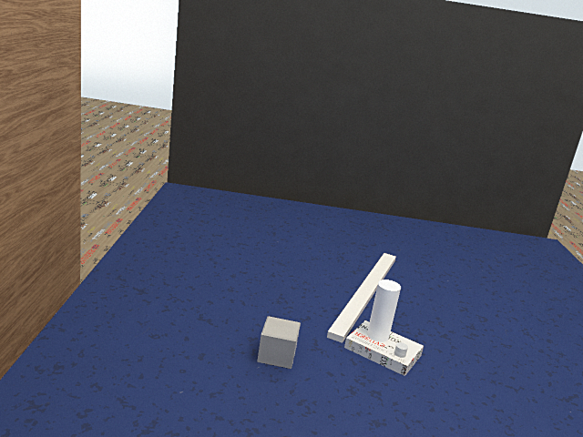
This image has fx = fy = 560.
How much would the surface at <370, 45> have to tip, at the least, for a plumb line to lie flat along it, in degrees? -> ~0 degrees.
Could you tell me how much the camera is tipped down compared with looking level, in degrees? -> ~21 degrees.
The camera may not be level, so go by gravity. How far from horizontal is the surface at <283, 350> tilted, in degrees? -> ~90 degrees.
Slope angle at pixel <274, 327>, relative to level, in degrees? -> ~0 degrees.
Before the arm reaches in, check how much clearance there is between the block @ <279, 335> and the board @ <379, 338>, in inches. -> ~2 in.
